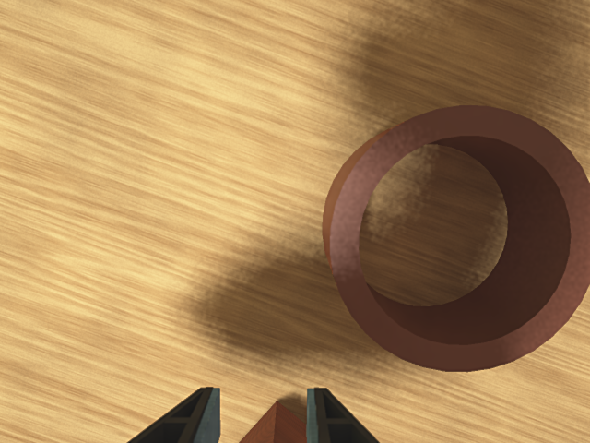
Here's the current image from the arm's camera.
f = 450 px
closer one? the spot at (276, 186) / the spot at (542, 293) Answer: the spot at (542, 293)
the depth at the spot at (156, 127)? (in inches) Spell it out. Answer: eight inches
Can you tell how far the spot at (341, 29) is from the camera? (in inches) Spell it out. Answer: eight inches
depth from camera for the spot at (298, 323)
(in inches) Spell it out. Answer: eight inches
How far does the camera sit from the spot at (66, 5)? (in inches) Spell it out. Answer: eight inches
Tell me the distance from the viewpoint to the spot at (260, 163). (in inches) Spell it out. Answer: eight inches
